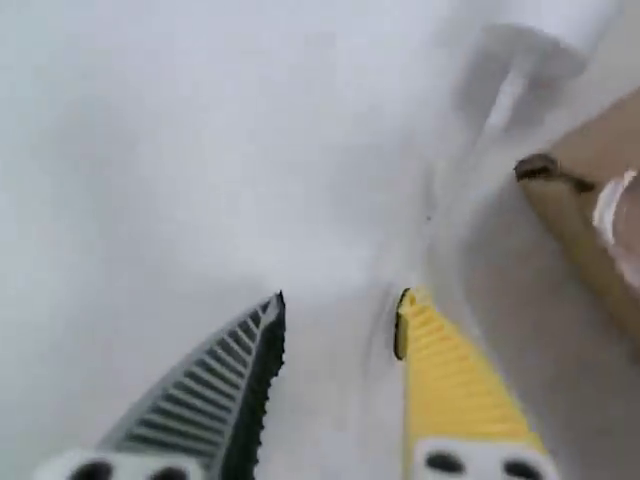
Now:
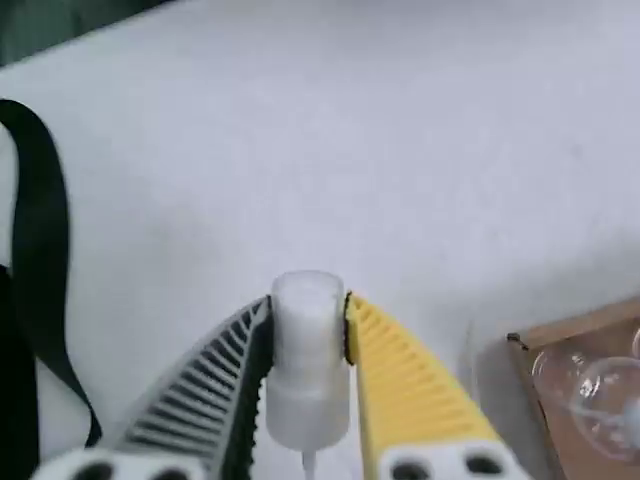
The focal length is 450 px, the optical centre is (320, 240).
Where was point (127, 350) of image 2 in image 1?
out of view
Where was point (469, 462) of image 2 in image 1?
on the gripper
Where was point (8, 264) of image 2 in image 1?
out of view
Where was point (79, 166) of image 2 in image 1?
out of view
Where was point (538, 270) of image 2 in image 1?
out of view
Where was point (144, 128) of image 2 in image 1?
out of view
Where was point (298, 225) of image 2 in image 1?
[33, 63]
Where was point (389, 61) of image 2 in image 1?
out of view
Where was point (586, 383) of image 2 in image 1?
out of view
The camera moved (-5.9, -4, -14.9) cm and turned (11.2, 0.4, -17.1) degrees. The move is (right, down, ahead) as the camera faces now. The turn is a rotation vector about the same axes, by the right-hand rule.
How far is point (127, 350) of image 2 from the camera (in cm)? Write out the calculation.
Match in image 1: out of view, so can't triangulate
Depth ≈ 31.0 cm
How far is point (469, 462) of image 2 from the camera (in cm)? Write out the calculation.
Match in image 1: it moves with the camera, so can't triangulate
Depth ≈ 7.8 cm
